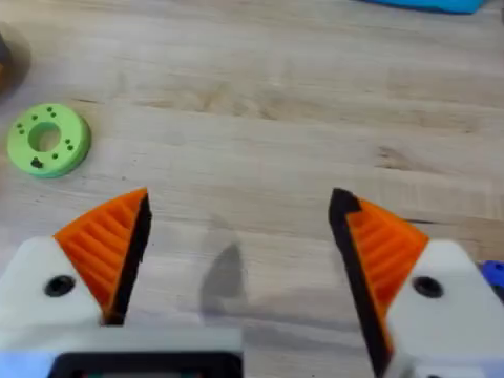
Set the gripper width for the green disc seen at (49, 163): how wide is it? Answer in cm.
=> 8.6
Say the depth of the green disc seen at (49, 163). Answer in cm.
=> 42.8
